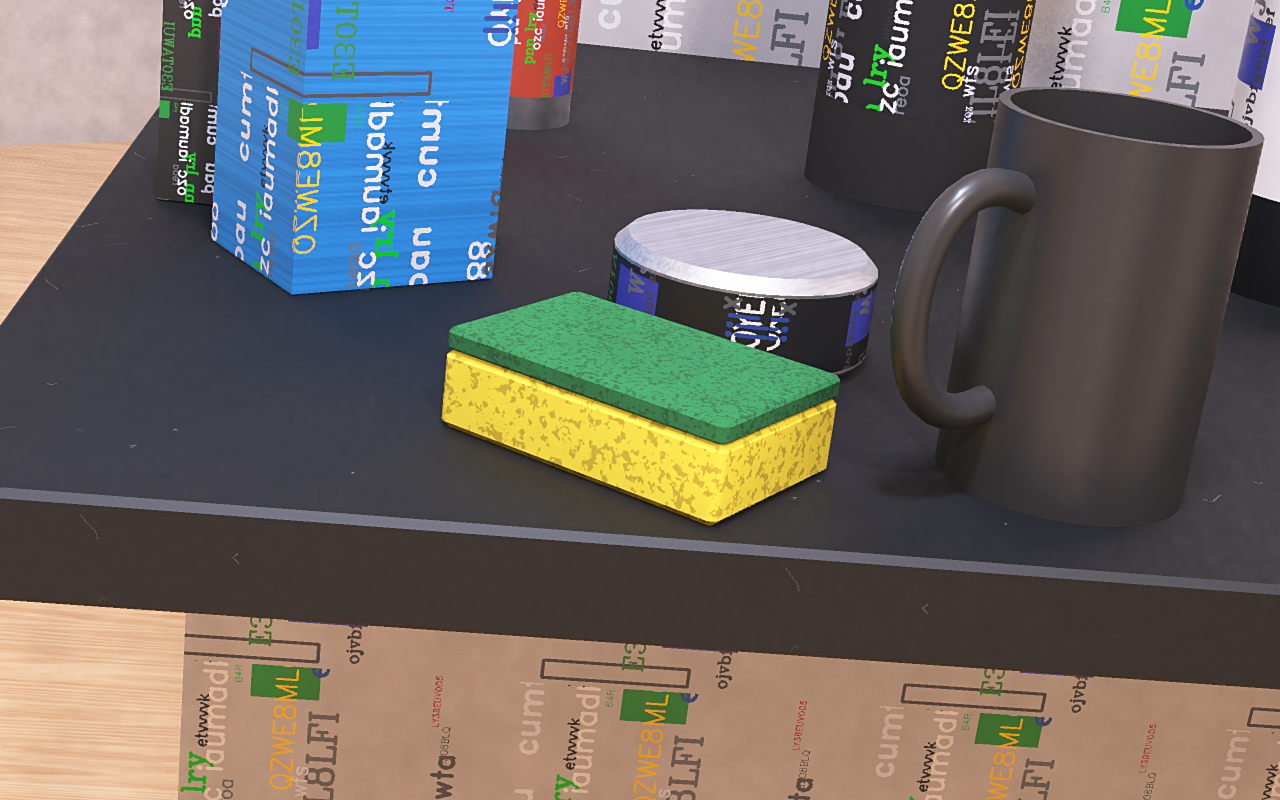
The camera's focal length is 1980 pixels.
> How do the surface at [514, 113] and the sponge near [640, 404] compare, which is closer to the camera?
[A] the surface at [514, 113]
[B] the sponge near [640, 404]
B
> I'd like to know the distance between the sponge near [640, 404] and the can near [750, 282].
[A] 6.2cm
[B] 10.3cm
B
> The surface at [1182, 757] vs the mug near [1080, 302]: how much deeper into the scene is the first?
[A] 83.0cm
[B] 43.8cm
A
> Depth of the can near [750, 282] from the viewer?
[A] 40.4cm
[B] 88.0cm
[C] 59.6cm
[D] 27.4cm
C
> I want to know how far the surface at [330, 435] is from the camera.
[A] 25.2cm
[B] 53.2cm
B
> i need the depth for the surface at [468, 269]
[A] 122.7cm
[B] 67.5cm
B
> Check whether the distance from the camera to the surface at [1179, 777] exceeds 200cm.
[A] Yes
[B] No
B
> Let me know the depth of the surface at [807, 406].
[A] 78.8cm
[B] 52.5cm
B
